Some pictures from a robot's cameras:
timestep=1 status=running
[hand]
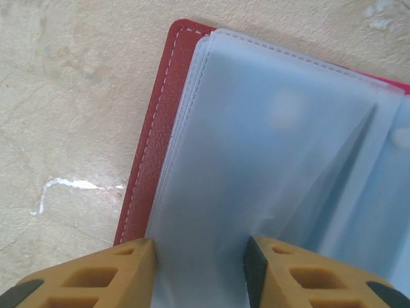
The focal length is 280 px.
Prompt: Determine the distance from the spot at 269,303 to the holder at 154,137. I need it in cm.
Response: 5.9

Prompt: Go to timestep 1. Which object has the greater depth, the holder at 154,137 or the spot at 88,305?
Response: holder at 154,137

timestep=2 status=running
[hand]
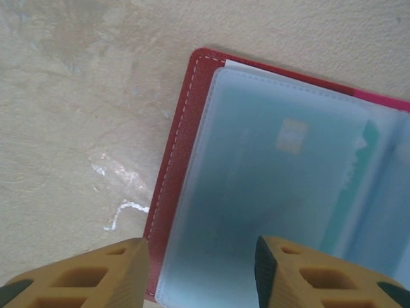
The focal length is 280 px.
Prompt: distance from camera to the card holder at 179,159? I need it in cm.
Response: 10.9

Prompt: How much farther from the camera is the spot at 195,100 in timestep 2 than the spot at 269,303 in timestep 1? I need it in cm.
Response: 3.3

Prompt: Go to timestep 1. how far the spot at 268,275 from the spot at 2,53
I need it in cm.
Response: 11.9

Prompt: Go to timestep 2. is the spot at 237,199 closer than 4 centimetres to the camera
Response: Nope

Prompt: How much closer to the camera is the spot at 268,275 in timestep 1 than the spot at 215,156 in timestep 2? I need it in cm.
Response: 3.3

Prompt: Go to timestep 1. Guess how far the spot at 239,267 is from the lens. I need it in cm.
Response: 8.9

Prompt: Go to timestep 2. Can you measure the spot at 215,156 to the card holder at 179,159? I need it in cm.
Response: 1.5

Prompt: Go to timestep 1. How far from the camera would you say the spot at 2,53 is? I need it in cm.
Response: 10.1

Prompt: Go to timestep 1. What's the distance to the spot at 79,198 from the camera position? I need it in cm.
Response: 10.5

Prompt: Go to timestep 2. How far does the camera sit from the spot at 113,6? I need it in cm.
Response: 10.9

